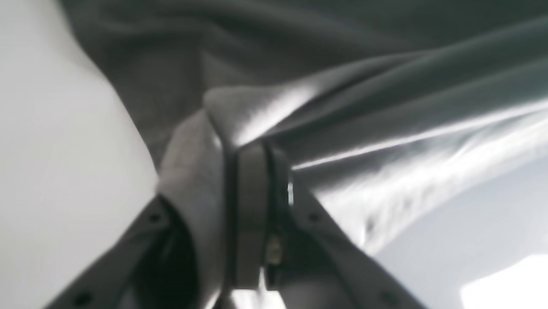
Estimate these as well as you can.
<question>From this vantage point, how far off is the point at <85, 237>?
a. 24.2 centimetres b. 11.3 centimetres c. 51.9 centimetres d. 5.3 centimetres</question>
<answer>a</answer>
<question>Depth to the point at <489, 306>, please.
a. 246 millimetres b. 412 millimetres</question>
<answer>a</answer>
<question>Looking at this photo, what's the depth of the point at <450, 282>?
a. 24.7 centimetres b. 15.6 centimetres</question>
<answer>a</answer>
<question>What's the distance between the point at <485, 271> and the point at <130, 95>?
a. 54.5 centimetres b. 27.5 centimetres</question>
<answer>b</answer>
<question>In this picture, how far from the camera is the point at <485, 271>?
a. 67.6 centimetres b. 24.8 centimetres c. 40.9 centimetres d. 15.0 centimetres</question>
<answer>b</answer>
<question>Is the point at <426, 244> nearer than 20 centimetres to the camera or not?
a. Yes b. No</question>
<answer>b</answer>
